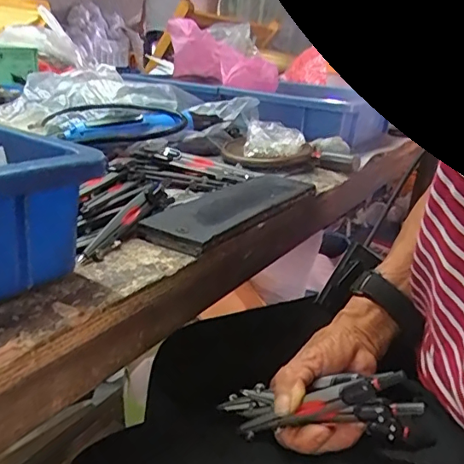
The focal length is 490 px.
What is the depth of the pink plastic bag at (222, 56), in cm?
88.7
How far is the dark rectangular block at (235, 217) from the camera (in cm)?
43.6
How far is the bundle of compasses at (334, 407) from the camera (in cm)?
33.7
